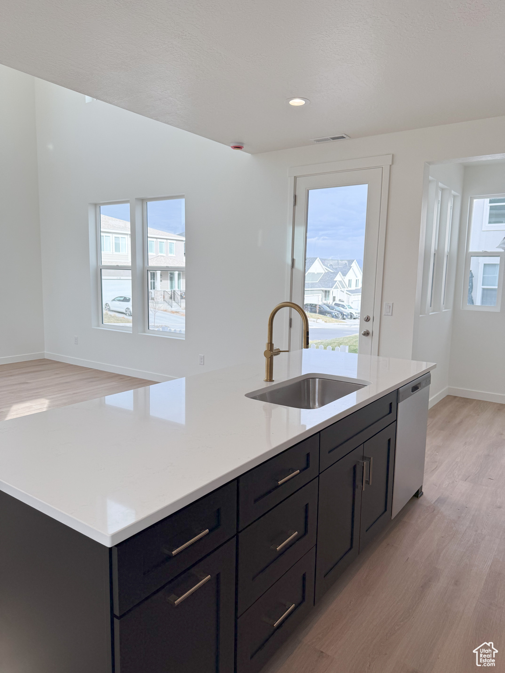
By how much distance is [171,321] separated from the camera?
18.5ft

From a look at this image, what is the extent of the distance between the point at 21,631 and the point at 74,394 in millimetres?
4090

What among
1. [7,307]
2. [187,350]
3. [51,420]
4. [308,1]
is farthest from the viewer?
[7,307]

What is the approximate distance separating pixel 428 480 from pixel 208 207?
11.4 ft

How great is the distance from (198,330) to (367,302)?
2.01 m

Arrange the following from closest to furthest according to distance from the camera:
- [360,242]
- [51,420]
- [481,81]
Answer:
[51,420] < [481,81] < [360,242]

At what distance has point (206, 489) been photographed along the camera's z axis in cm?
113

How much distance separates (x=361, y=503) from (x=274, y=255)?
10.0 ft

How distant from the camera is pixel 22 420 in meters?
1.56

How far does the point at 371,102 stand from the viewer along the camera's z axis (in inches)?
126

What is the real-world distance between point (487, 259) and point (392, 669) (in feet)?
15.0

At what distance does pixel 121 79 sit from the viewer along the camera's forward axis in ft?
9.66

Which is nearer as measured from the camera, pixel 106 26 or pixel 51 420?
pixel 51 420

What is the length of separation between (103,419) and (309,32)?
6.84 feet

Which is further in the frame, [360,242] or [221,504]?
[360,242]

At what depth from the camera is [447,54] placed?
2506 mm

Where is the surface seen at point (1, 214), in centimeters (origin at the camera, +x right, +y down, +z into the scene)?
(-343, -167, 634)

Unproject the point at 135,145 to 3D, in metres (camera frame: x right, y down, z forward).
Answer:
(-1.40, -2.28, 5.55)

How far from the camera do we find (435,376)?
194 inches

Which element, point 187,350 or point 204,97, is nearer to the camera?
point 204,97

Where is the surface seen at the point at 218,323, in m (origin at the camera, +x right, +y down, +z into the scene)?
(-0.38, -0.15, 5.12)

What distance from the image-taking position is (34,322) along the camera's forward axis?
6840mm

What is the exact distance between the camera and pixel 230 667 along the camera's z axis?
133 cm
